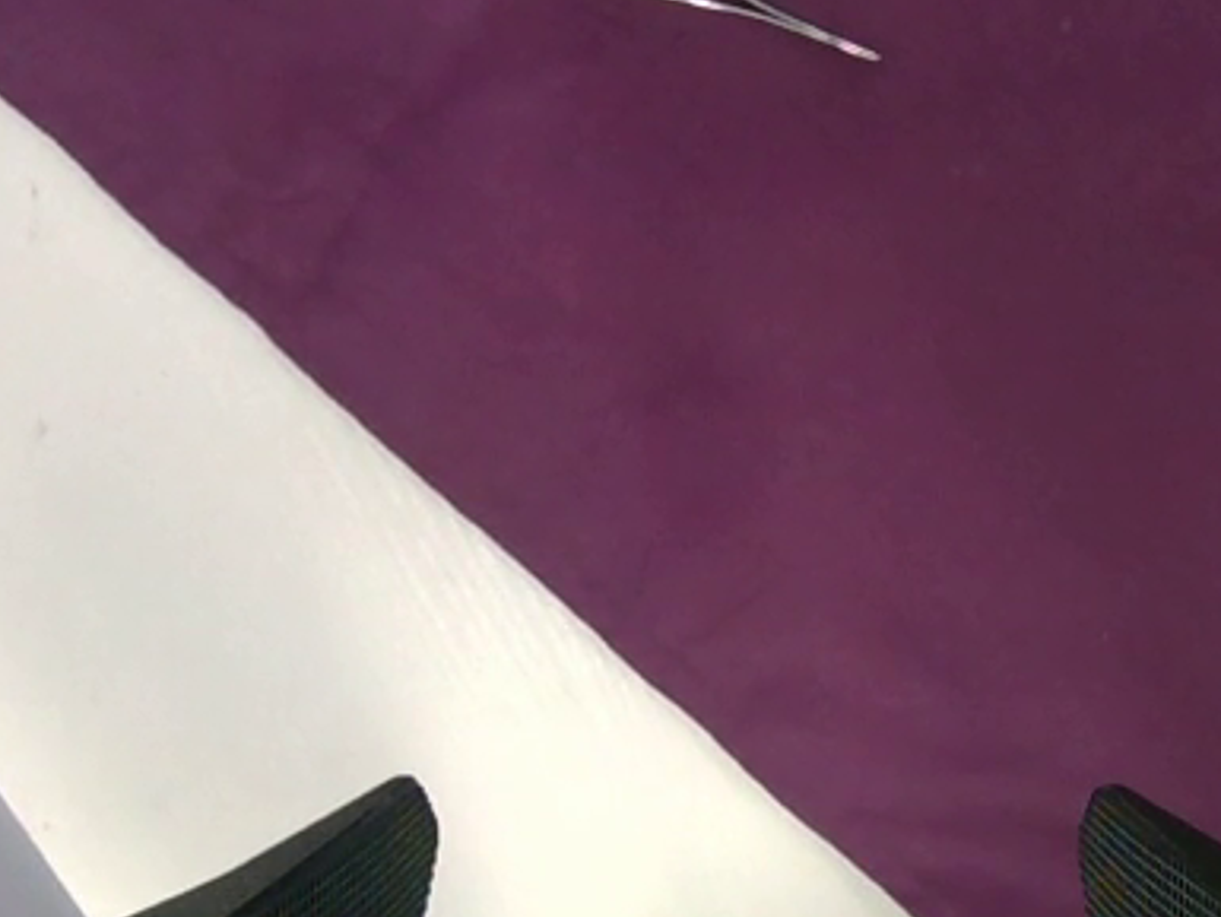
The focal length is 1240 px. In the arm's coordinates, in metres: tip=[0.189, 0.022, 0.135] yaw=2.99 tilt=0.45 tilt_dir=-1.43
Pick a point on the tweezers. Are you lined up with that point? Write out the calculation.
Tweezers: at (746, 7)
Going straight down, the gripper lands at: (840, 491)
Gap right in the picture ≈ -0.020 m
Gap up in the picture ≈ 0.091 m
Picture right, in the arm's axes = (cos(yaw), sin(yaw)) = (cos(2.99), sin(2.99)) = (-0.989, 0.151)
Picture up, in the arm's axes = (-sin(yaw), cos(yaw)) = (-0.151, -0.989)
Move = gap right * picture right + gap up * picture up = -0.020 * (-0.989, 0.151) + 0.091 * (-0.151, -0.989) = (0.006, -0.093) m
Goal = tip + move = (0.189, 0.022) + (0.006, -0.093) = (0.195, -0.071) m
Distance to move = sqrt(0.006^2 + (-0.093)^2) = 0.093 m
Lined up (within 0.02 m)? 0.093 >= 0.02, so no
